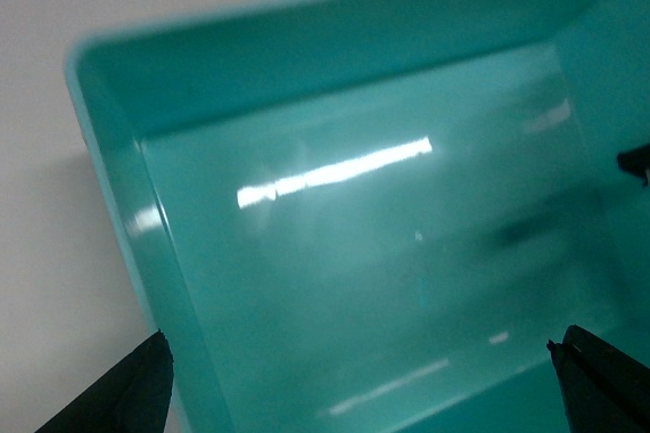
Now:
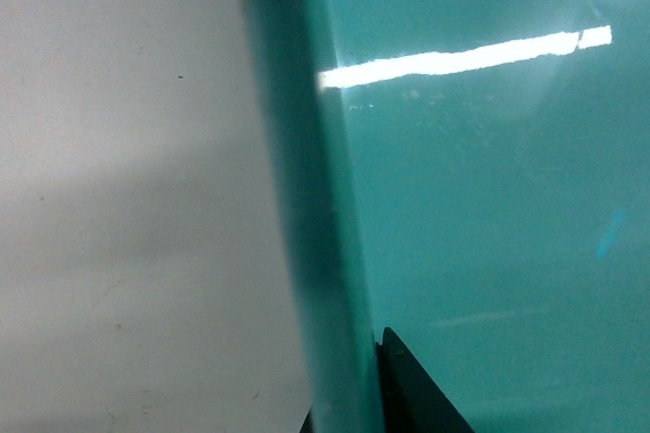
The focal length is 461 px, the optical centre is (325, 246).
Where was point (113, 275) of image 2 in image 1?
[48, 321]
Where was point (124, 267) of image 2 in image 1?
[55, 315]
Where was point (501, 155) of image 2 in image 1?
[254, 225]
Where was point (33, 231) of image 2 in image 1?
out of view
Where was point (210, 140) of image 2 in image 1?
[102, 237]
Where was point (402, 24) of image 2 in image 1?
[196, 171]
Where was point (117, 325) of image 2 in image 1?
[52, 352]
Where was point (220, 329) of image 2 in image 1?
[119, 343]
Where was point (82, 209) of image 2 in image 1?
[26, 284]
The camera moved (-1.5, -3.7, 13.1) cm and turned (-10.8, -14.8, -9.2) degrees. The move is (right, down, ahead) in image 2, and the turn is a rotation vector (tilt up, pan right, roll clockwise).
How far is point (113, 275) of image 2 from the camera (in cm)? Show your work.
Same point in image 1: (48, 321)
Lens distortion: small
With the camera's turn undone = (48, 321) rotated by (10.8, 14.8, 9.2) degrees = (191, 199)
Parallax in x = 191 − 113 = 78 px
Pixels from centre = 191 − 325 = -134 px
Depth = (focal length × move right − pixels from centre × move ahead) ÷ parallax = (461 × (-1.5) − (-134) × 13.1) ÷ 78 = (-691.5 − (-1755.4)) ÷ 78 = 1063.9 ÷ 78 = 13.6 cm
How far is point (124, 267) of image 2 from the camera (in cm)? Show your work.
Same point in image 1: (55, 315)
Lens distortion: small
With the camera's turn undone = (55, 315) rotated by (10.8, 14.8, 9.2) degrees = (197, 195)
Parallax in x = 197 − 124 = 73 px
Pixels from centre = 197 − 325 = -128 px
Depth = (focal length × move right − pixels from centre × move ahead) ÷ parallax = (461 × (-1.5) − (-128) × 13.1) ÷ 73 = (-691.5 − (-1676.8)) ÷ 73 = 985.3 ÷ 73 = 13.5 cm
